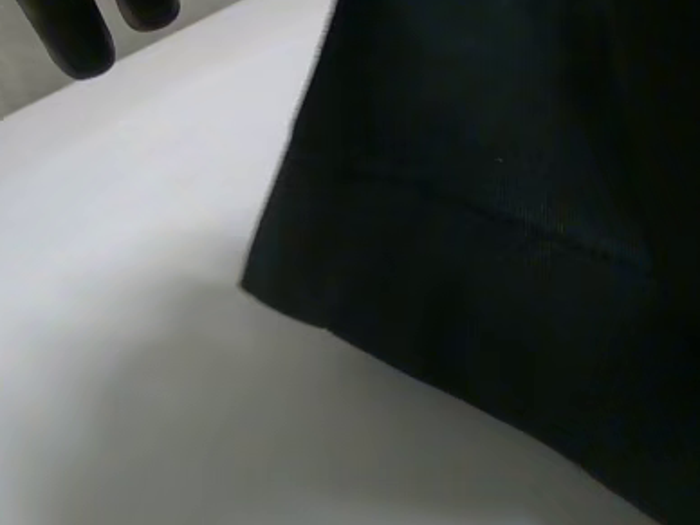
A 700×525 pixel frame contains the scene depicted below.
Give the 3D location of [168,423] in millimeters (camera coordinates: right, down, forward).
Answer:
(-44, 38, 174)

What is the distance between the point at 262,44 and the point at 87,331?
299 millimetres

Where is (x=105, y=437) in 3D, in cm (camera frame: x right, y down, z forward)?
(-5.9, 4.2, 17.5)

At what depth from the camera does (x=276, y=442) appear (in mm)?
160

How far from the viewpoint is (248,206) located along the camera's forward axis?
26.1 centimetres

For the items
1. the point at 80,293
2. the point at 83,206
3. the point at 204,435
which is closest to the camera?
the point at 204,435

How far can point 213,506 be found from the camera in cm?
14.9

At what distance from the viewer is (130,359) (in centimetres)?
19.9

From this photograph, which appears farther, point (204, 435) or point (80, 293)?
point (80, 293)

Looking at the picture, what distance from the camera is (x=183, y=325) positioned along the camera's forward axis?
0.677ft

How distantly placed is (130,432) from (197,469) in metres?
0.025

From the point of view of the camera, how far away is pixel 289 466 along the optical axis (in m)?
0.155

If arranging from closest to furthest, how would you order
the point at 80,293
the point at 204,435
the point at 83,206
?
the point at 204,435 → the point at 80,293 → the point at 83,206

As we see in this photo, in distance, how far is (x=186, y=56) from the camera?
0.512 meters

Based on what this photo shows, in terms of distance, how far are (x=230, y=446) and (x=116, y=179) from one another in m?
0.200

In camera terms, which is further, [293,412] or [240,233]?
[240,233]

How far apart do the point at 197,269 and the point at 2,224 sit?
142mm

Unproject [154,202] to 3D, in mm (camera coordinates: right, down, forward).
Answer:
(-80, -25, 289)

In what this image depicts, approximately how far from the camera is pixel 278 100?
1.154 feet

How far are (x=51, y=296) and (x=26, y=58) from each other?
0.371 m

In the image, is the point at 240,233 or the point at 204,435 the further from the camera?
the point at 240,233

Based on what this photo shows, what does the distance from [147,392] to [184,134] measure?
194mm

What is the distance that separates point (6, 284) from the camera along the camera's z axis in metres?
0.264
